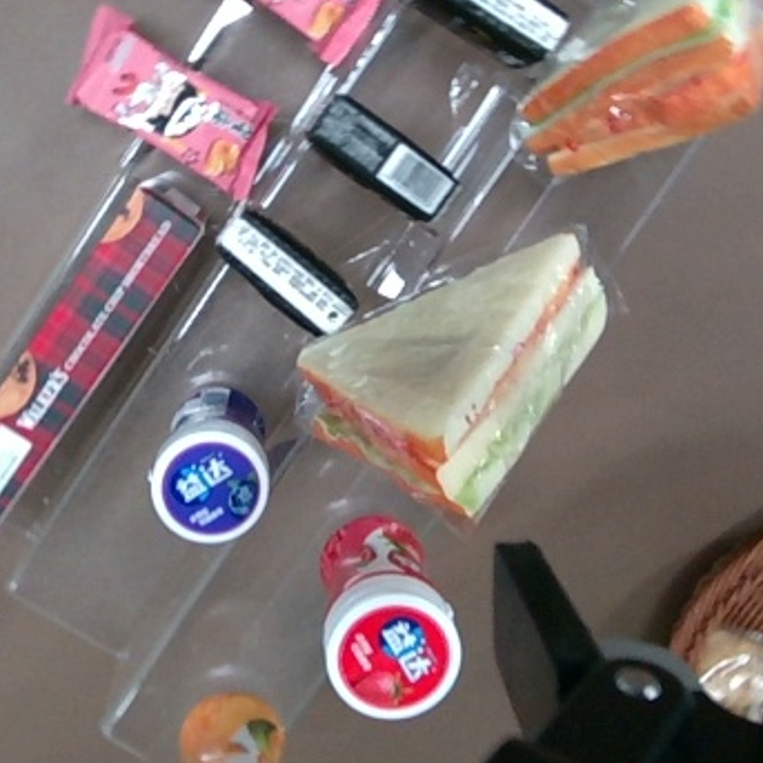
Q1. For a loop over y counting up from 0 in top-left-origin pixel coordinates, which is reached first, the blue-lidded jar @ (212,479) or the red-lidded jar @ (392,630)?
A: the blue-lidded jar
B: the red-lidded jar
A1. A

Q2. Sweeping the red-lidded jar @ (392,630) away from the blue-lidded jar @ (212,479) means moving it which way in the image, left or right?
A: right
B: left
A2. A

Q3. Would light from a torch held at the blue-lidded jar @ (212,479) have to travel left or right across the picture to reach the red-lidded jar @ (392,630)?
A: right
B: left
A3. A

